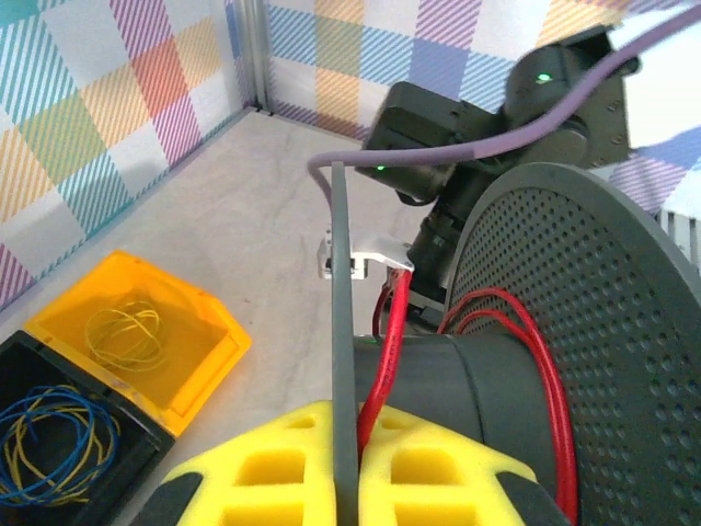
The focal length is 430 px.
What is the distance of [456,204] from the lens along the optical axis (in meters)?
0.313

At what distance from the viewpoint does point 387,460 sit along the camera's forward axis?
6.8 centimetres

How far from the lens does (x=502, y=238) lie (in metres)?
0.157

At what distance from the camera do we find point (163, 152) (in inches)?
27.13

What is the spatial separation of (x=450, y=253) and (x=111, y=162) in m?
0.517

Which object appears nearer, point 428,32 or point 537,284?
point 537,284

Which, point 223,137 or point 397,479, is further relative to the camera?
point 223,137

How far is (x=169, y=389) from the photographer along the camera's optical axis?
0.453m

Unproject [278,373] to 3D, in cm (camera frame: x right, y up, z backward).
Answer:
(-7.2, -12.0, -47.5)

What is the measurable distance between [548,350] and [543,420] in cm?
2.0

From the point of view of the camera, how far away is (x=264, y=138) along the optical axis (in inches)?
29.60

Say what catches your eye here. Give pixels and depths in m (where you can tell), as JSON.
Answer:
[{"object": "black bin", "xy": [54, 438], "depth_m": 0.416}, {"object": "yellow bin", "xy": [131, 330], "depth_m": 0.482}, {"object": "red-orange cable", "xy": [386, 355]}]

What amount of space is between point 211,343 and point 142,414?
0.399ft

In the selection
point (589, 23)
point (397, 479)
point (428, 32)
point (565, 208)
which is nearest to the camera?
point (397, 479)

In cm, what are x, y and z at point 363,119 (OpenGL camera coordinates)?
(3.5, 27.1, -80.7)

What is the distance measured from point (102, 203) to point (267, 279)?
0.917ft

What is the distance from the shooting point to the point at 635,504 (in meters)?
0.091

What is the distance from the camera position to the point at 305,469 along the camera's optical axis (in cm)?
6.6
